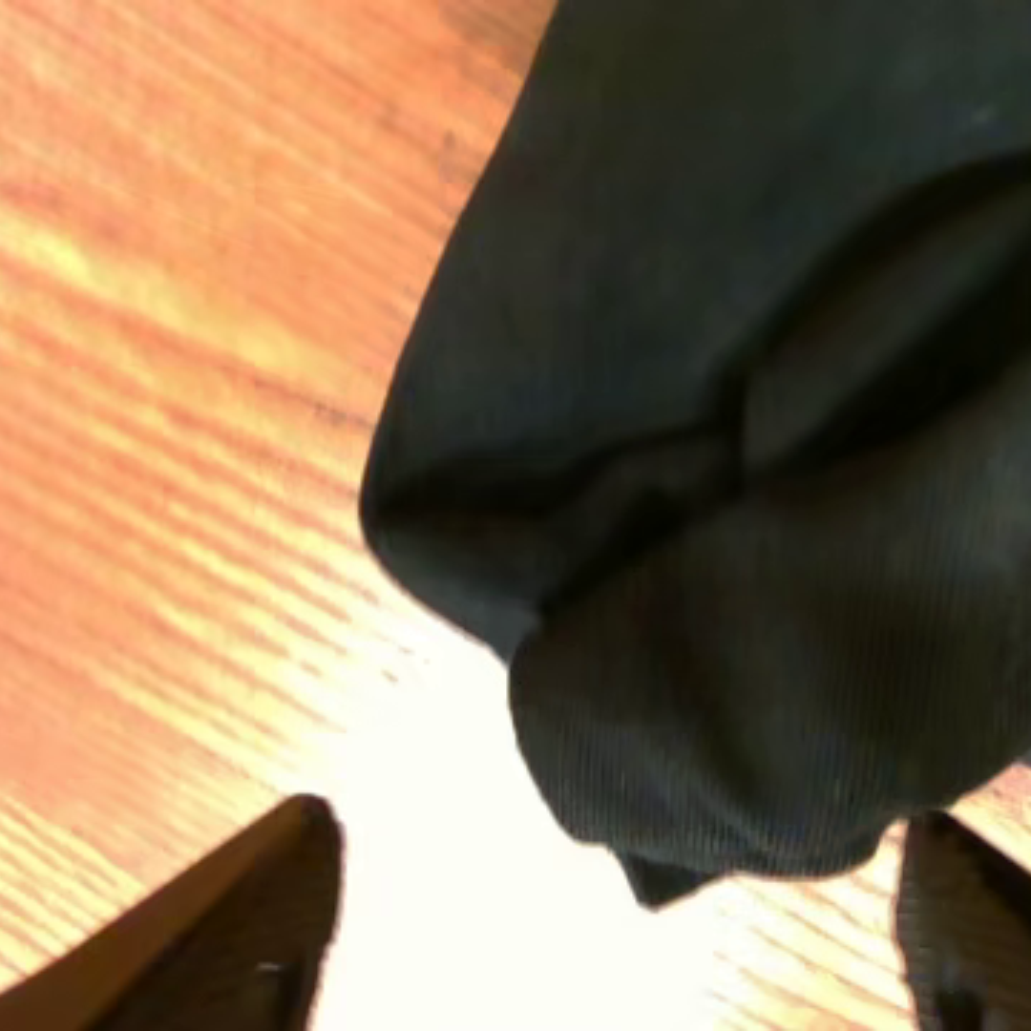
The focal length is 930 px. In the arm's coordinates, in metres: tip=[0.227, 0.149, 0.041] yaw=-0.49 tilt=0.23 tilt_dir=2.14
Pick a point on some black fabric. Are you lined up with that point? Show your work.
Black fabric: pixel (960, 405)
Going straight down, the gripper lands at: (687, 627)
Offset right in the picture ~ 0.035 m
Offset up in the picture ~ 0.038 m
Picture right, in the arm's axes = (cos(yaw), sin(yaw)) = (cos(-0.49), sin(-0.49)) = (0.882, -0.471)
Picture up, in the arm's axes = (-sin(yaw), cos(yaw)) = (0.471, 0.882)
Move = offset right * picture right + offset up * picture up = 0.035 * (0.882, -0.471) + 0.038 * (0.471, 0.882) = (0.049, 0.017) m
Target = tip + move = (0.227, 0.149) + (0.049, 0.017) = (0.276, 0.166) m
Distance to move = sqrt(0.049**2 + 0.017**2) = 0.052 m
Lined up (within 0.02 m)? 0.052 >= 0.02, so no
